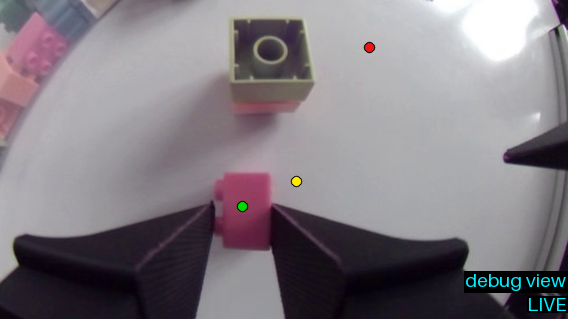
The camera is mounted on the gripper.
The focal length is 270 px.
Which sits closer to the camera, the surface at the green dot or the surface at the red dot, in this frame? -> surface at the green dot
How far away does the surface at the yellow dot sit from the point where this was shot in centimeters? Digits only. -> 13.9
